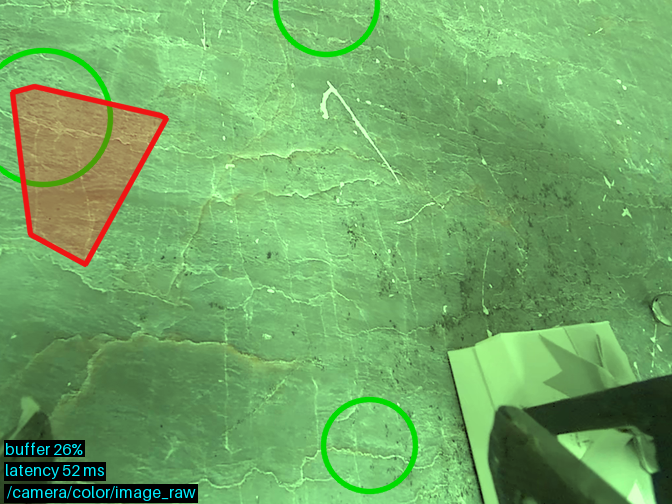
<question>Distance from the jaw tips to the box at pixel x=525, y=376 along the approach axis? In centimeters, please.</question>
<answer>~7.5 centimetres.</answer>
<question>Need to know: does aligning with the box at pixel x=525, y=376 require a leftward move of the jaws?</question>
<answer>Nope.</answer>
